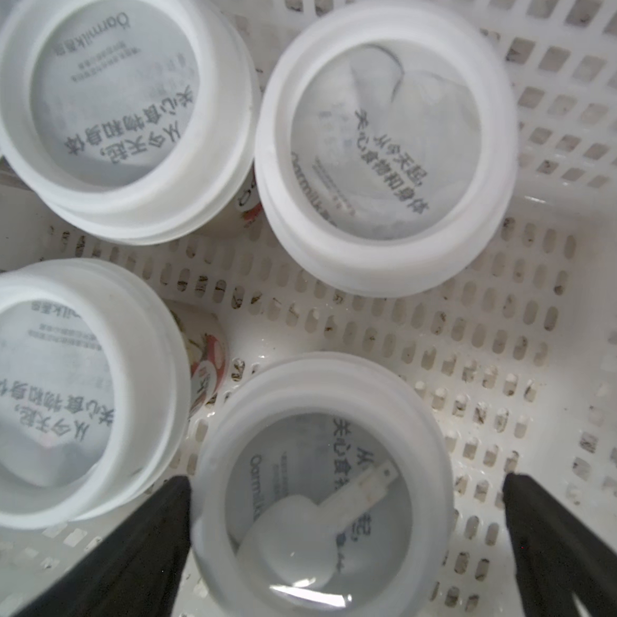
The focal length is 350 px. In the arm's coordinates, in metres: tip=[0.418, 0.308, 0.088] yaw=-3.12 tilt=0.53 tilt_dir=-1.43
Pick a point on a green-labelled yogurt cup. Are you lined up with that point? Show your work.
Green-labelled yogurt cup: at (324, 478)
Where the gripper would land: (342, 500)
Error right in the picture ~ -0.005 m
Error up in the picture ~ 0.006 m
Picture right, in the arm's axes = (cos(yaw), sin(yaw)) = (cos(-3.12), sin(-3.12)) = (-1.000, -0.022)
Picture up, in the arm's axes = (-sin(yaw), cos(yaw)) = (0.022, -1.000)
Move = error right * picture right + error up * picture up = -0.005 * (-1.000, -0.022) + 0.006 * (0.022, -1.000) = (0.005, -0.006) m
Target = tip + move = (0.418, 0.308) + (0.005, -0.006) = (0.423, 0.302) m
Length of the move = sqrt(0.005**2 + (-0.006)**2) = 0.008 m
Lined up (within 0.02 m)? 0.008 < 0.02, so yes
